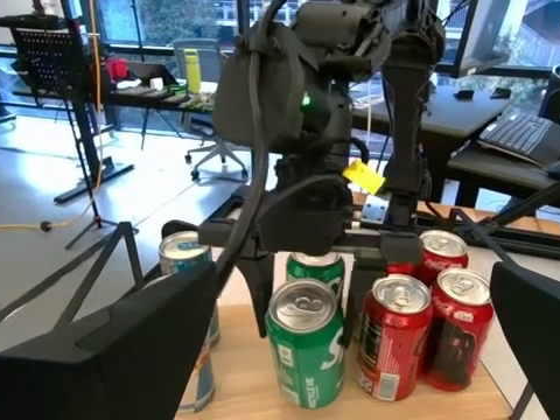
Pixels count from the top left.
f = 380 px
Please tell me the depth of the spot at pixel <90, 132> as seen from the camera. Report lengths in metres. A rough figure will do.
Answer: 2.73
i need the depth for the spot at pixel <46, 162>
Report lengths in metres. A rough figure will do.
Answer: 3.47
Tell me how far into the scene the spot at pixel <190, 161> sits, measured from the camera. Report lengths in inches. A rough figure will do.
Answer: 139
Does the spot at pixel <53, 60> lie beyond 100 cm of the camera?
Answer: yes
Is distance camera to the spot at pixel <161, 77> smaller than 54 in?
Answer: no
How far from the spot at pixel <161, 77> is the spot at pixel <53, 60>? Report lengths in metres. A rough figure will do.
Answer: 0.58
